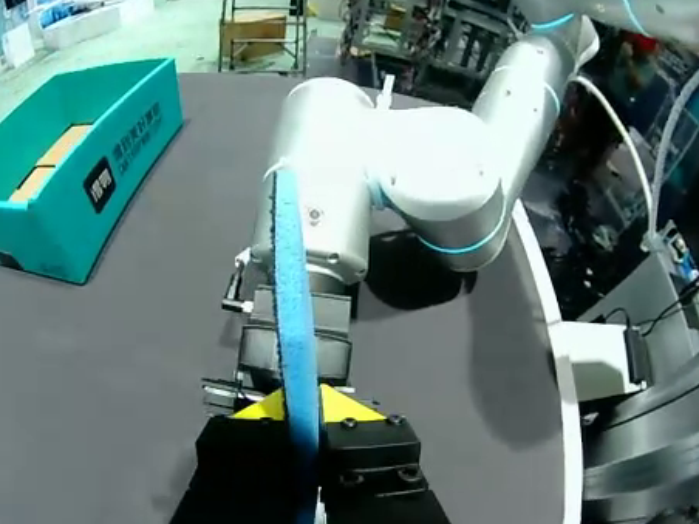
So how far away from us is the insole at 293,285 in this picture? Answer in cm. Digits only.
8.1
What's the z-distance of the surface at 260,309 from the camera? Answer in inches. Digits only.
7.6
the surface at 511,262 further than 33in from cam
nope
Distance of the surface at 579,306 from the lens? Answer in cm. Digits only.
129.7
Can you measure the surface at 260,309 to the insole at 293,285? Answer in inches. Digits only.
4.8
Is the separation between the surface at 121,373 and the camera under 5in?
nope
